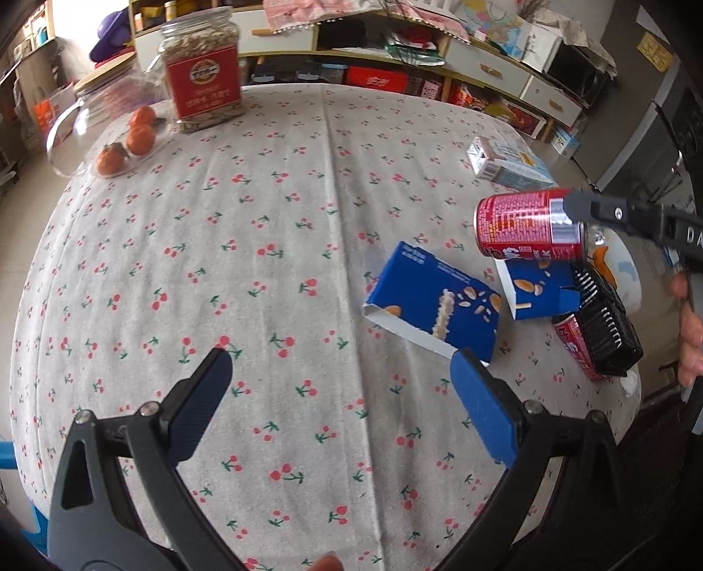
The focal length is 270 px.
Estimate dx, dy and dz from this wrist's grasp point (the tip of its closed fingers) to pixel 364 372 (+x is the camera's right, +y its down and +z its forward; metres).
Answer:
(0.015, 0.025, 0.029)

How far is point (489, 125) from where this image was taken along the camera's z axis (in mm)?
361

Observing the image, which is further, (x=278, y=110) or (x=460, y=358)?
(x=278, y=110)

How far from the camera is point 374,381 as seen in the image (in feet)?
0.519

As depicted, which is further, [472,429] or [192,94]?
[192,94]

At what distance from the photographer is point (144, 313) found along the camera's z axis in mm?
157

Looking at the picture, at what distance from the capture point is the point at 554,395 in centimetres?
16.3

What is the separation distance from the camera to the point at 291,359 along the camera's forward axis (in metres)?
0.158

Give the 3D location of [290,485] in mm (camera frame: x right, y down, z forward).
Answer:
(-29, 121, 120)

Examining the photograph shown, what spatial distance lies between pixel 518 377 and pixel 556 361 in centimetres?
5.5

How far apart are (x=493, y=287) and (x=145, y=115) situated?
450 mm

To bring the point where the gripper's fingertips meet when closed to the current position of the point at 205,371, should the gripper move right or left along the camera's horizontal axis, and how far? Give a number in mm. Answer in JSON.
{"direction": "left", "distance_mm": 49}

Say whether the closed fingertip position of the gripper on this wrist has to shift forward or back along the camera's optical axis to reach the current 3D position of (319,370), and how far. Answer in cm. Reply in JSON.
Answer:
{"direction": "forward", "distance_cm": 2.7}

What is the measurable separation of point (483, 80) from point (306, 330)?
1357 mm

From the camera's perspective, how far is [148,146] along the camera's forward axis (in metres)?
0.231

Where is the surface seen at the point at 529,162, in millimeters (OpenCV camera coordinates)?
(241, -145, 259)

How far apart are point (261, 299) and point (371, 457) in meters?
0.123

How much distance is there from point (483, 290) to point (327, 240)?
12.3 cm

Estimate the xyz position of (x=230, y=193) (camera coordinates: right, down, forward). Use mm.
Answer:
(-96, -73, 215)

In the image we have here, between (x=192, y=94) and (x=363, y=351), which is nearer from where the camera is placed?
(x=363, y=351)

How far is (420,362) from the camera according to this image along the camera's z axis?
170 millimetres

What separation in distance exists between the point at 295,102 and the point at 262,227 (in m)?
0.213

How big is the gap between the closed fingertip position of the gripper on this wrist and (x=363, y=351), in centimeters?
4.0

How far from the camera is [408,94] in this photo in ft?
3.494

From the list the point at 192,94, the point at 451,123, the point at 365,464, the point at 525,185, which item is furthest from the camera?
the point at 451,123

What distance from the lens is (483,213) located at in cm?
16.9

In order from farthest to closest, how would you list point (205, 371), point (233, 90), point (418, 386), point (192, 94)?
point (233, 90) → point (192, 94) → point (418, 386) → point (205, 371)
